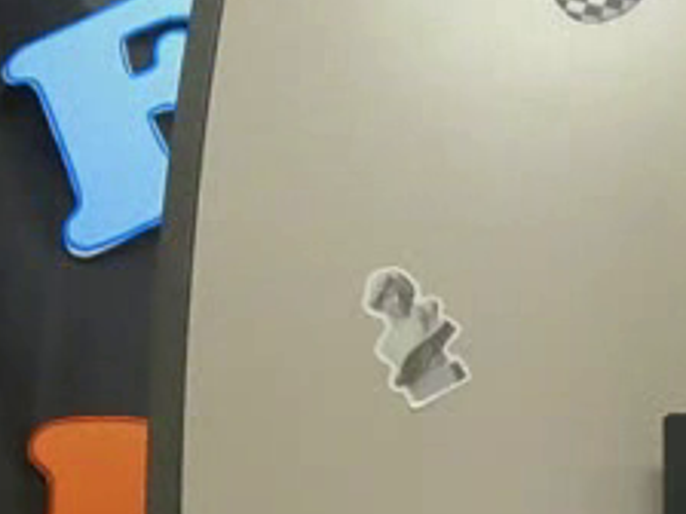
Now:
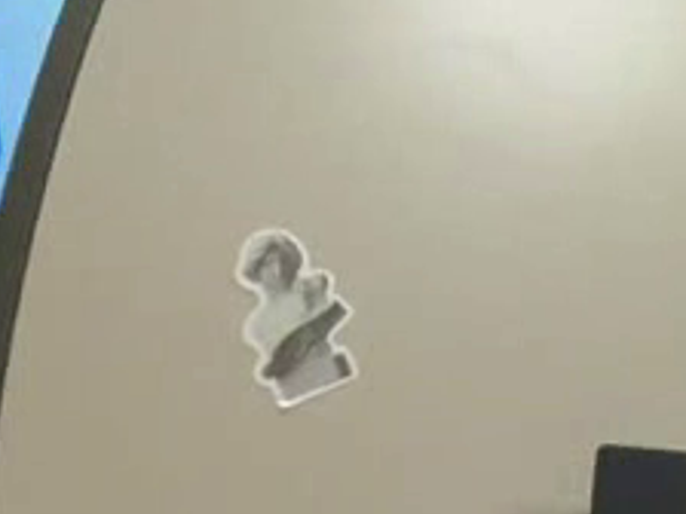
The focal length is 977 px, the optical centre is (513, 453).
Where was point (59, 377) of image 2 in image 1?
[229, 401]
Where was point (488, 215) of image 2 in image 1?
[557, 242]
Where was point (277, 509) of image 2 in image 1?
[420, 488]
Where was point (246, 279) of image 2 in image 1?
[372, 310]
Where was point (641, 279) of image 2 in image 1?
[683, 283]
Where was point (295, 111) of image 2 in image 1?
[389, 170]
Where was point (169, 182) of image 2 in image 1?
[296, 236]
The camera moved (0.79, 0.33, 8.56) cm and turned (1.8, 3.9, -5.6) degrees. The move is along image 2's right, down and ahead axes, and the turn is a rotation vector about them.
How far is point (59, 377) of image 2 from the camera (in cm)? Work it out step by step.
Same point in image 1: (229, 401)
Lens distortion: too large to triangulate
Estimated depth ≈ 29.5 cm
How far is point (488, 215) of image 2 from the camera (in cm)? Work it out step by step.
Same point in image 1: (557, 242)
Lens distortion: too large to triangulate
Estimated depth ≈ 31.1 cm
